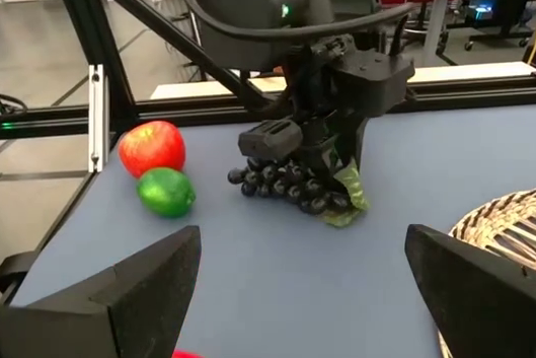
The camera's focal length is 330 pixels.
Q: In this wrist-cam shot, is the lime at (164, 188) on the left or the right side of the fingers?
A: I'd say left.
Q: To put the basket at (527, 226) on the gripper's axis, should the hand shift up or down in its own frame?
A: In gripper coordinates, pointing straight at the basket at (527, 226) requires the gripper to move down.
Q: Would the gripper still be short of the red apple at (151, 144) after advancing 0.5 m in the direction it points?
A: No.
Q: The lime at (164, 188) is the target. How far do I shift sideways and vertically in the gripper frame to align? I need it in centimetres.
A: The sideways and vertical offset from the gripper's axis to the lime at (164, 188) is 11.7 cm to the left and 6.7 cm down.
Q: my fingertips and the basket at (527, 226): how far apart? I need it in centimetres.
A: It's 30.4 cm.
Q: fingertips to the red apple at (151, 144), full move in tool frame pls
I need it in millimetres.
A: It's 144 mm to the left, 35 mm down and 258 mm forward in the gripper's frame.
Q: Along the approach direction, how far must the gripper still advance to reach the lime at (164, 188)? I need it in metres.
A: Approximately 0.208 m.
